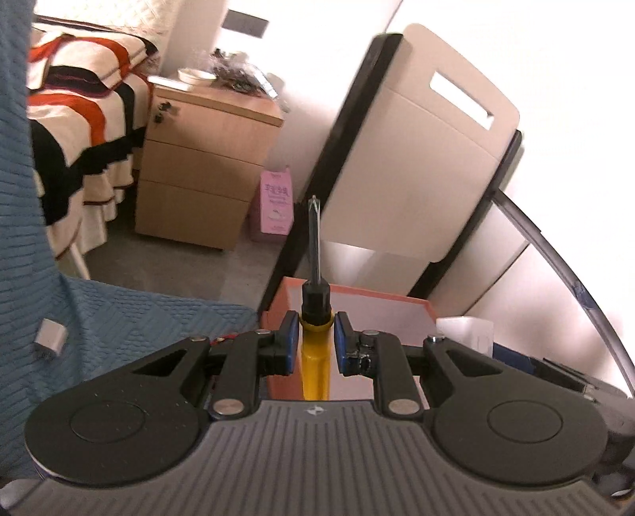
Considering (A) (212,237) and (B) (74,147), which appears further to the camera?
(A) (212,237)

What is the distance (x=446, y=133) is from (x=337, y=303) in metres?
0.33

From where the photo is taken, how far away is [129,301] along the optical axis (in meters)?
0.41

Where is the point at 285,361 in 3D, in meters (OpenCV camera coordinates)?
(-0.011, 0.038, 0.095)

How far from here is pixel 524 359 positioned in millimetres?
164

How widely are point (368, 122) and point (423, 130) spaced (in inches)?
3.56

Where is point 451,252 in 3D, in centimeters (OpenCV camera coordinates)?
(26.9, 0.6, 55.8)

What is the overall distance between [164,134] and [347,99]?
675 mm

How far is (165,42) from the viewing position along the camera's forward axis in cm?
81.1

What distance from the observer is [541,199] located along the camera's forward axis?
426 mm

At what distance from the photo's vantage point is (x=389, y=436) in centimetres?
5.0

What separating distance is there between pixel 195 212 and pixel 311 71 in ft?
2.56

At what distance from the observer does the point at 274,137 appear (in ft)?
2.87

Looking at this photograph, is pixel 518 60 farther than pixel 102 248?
No

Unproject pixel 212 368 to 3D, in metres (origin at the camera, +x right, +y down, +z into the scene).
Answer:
(-0.034, 0.039, 0.087)

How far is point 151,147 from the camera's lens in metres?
0.78

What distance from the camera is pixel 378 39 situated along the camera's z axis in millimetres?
300

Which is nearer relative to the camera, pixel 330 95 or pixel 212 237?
pixel 212 237

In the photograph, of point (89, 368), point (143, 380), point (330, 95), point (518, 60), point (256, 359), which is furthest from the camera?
point (330, 95)

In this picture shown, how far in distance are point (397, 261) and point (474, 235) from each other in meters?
0.27

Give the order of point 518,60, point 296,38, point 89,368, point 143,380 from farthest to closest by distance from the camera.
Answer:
point 296,38
point 518,60
point 89,368
point 143,380

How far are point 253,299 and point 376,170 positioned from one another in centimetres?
80.7

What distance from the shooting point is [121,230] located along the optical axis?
38.32 inches
